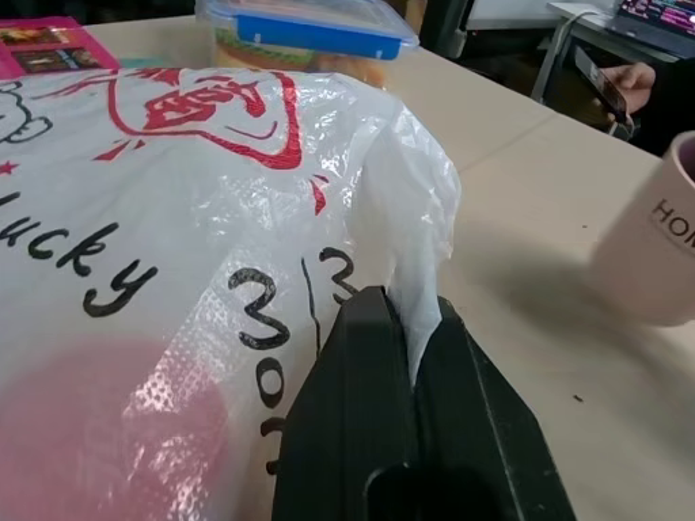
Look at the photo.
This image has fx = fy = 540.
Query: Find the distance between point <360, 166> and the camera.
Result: 12.9 centimeters
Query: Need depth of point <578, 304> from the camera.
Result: 36.0 centimeters
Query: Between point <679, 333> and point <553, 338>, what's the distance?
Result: 10.3 centimeters
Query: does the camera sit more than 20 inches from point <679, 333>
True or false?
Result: false
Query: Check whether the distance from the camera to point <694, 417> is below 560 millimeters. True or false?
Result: true
